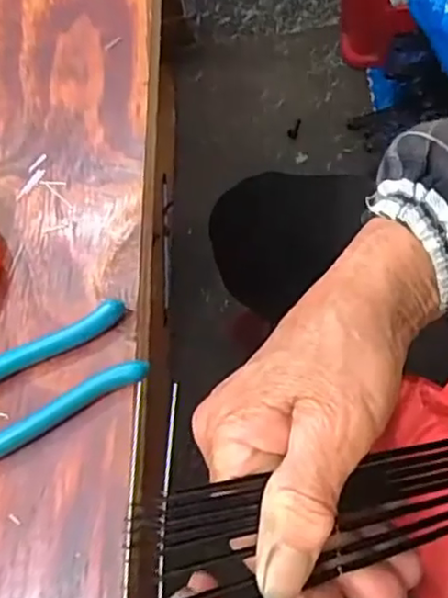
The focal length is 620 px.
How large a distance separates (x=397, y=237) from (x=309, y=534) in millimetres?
115

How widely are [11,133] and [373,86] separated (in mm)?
943

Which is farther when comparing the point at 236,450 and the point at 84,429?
the point at 84,429

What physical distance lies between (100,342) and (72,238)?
0.187 ft

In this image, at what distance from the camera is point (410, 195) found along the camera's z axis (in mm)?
252

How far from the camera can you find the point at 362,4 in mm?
1054

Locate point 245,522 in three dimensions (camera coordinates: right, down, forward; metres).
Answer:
(0.009, 0.076, 0.225)

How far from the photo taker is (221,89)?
1200mm

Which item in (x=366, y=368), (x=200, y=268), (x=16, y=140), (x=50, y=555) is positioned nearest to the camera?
(x=366, y=368)

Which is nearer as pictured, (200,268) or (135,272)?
(135,272)

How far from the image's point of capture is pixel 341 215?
22.20 inches

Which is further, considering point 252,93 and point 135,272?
point 252,93

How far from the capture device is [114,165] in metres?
0.339

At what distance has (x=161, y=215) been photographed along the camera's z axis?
119.1 centimetres

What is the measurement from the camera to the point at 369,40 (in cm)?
111.0

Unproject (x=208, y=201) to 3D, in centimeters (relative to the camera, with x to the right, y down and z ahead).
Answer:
(-2.2, -19.1, 119.0)

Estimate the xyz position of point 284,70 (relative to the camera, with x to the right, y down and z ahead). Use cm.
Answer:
(12.4, -46.5, 120.8)

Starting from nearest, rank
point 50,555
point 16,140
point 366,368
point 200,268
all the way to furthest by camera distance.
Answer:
1. point 366,368
2. point 50,555
3. point 16,140
4. point 200,268

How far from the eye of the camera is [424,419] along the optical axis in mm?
524

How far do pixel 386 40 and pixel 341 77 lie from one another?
118 mm

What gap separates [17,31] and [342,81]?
91.3 cm

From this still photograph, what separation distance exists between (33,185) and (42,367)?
9.8 cm

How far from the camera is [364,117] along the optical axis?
1.129 metres
